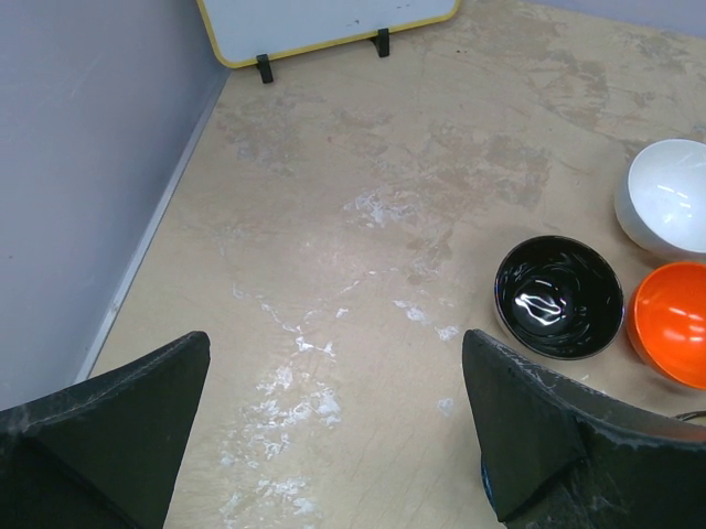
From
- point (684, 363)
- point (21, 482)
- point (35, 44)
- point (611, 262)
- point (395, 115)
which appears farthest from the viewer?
point (395, 115)

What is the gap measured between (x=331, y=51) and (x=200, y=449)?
1.537 ft

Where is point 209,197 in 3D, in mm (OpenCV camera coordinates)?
(-163, -77, 467)

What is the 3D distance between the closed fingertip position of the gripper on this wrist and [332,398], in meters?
0.272

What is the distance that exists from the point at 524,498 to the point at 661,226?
452mm

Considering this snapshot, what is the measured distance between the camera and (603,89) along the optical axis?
510 millimetres

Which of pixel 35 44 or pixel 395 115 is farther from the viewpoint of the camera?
pixel 395 115

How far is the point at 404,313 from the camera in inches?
16.77

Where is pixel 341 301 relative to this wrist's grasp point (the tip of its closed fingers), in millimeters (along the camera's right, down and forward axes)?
(-9, 8, 282)

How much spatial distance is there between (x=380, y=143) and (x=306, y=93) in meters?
0.112

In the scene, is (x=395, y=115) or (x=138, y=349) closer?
(x=138, y=349)

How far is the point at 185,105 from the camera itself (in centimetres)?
51.1

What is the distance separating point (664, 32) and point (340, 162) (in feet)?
1.478

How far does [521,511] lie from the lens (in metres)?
0.096

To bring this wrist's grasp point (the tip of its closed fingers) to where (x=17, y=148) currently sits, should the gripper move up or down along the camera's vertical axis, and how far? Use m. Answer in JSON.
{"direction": "up", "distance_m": 0.118}

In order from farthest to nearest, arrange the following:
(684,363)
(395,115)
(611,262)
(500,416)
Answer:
1. (395,115)
2. (611,262)
3. (684,363)
4. (500,416)

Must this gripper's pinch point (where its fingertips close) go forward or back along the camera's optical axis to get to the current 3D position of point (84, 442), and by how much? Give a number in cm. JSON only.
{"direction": "back", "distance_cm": 6.8}

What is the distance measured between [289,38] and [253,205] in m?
0.202

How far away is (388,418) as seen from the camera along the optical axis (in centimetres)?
39.6

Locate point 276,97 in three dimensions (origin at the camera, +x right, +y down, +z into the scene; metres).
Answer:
(-0.097, -0.202, 0.506)

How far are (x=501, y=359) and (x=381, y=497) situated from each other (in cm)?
31.8

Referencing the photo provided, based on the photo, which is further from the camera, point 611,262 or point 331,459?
point 611,262

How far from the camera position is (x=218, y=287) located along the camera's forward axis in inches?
17.15

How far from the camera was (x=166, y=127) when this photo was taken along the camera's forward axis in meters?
0.489

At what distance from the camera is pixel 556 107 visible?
19.77 inches

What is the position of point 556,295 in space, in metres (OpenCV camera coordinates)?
(0.190, 0.026, 0.409)

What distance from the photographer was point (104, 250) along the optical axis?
44.3cm
